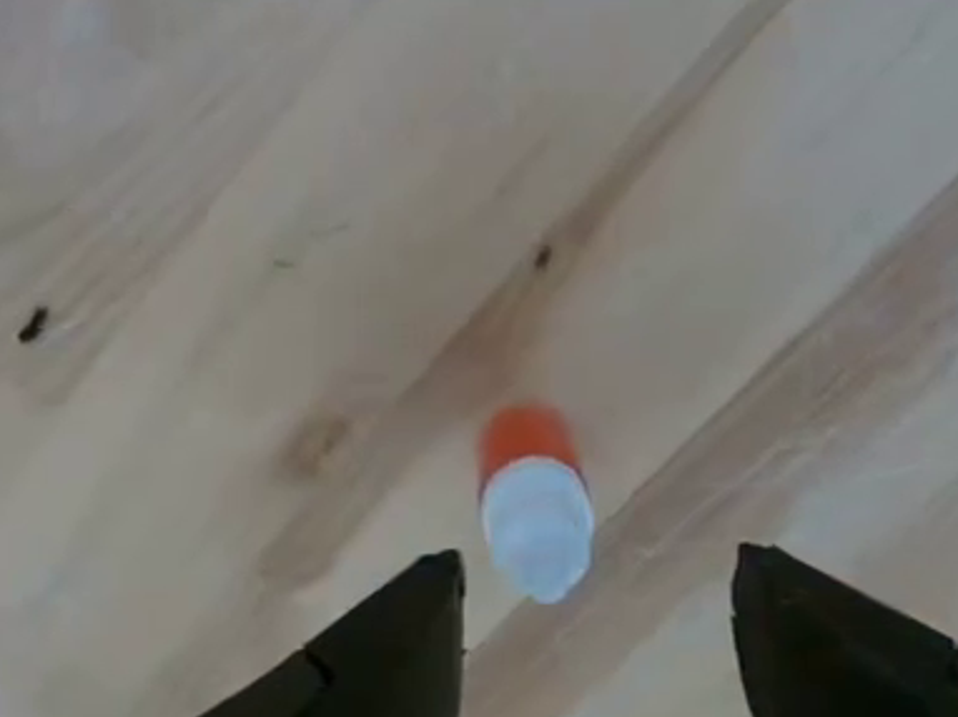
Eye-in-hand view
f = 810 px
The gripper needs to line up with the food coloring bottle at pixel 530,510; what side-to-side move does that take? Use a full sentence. The lateral shift required before the jaws line up with the food coloring bottle at pixel 530,510 is 0.008 meters left.
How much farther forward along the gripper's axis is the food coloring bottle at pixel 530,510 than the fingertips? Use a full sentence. The axial distance from the jaws to the food coloring bottle at pixel 530,510 is 0.027 meters.
